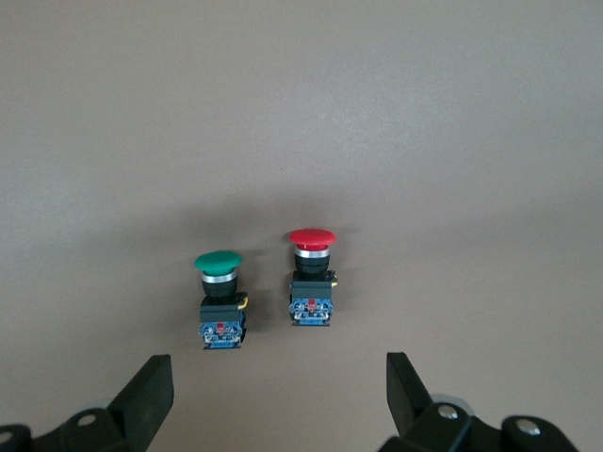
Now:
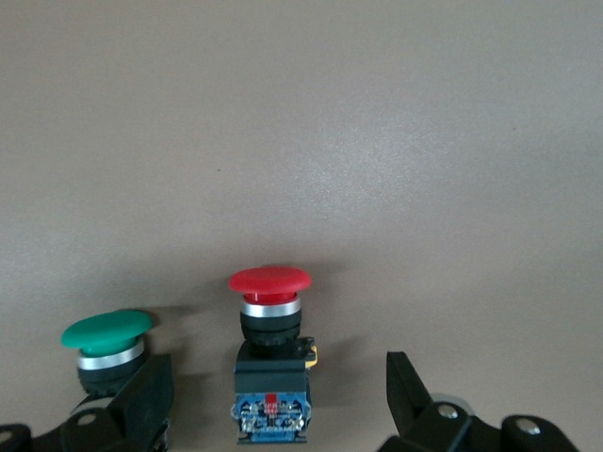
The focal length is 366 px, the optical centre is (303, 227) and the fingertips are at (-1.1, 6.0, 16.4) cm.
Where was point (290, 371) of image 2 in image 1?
[322, 288]
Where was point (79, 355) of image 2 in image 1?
[203, 273]
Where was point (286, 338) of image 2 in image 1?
[321, 270]
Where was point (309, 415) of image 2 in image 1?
[332, 311]
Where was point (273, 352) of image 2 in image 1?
[313, 277]
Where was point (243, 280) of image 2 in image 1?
[297, 236]
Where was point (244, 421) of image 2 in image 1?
[296, 313]
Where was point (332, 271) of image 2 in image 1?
[348, 232]
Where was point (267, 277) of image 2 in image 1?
[311, 235]
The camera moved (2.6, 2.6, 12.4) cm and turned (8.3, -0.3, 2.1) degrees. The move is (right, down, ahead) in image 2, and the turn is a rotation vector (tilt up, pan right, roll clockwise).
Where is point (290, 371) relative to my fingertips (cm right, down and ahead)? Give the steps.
Same point in image 1: (322, 288)
Lens distortion: small
Corrected for the turn = (322, 288) rotated by (-8.3, 0.3, -2.1) degrees = (328, 343)
Disparity in x = 328 - 290 = 38 px
Pixels from centre = 328 - 303 = 25 px
Depth = (focal length * move right - pixels from centre * move ahead) / disparity = (366 * 2.6 - 25 * 12.4) / 38 = (951.6 - 310) / 38 = 641.6 / 38 = 16.9 cm
Right of the camera = (x - centre x) * depth / focal length = (290 - 303) * 16.9 / 366 = -0.6 cm
Down from the camera = (y - centre y) * depth / focal length = (371 - 227) * 16.9 / 366 = 6.6 cm
Offset = (right, down, depth) - fingertips = (-0.6, 6.6, 16.9) - (-1.1, 6.0, 16.4) = (0.5, 0.6, 0.5) cm
Would closing now pinch that exact spot? yes
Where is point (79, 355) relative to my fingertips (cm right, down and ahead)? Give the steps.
Same point in image 1: (203, 273)
Lens distortion: small
Corrected for the turn = (203, 273) rotated by (-8.3, 0.3, -2.1) degrees = (205, 332)
Disparity in x = 205 - 79 = 126 px
Pixels from centre = 205 - 303 = -98 px
Depth = (focal length * move right - pixels from centre * move ahead) / disparity = (366 * 2.6 - (-98) * 12.4) / 126 = (951.6 - (-1215.2)) / 126 = 2166.8 / 126 = 17.2 cm
Right of the camera ~ -10.7 cm
Down from the camera ~ 6.1 cm
Offset = (right, down, depth) - fingertips = (-10.7, 6.1, 17.2) - (-1.1, 6.0, 16.4) = (-9.6, 0.1, 0.8) cm
Would closing now pinch that exact spot? no
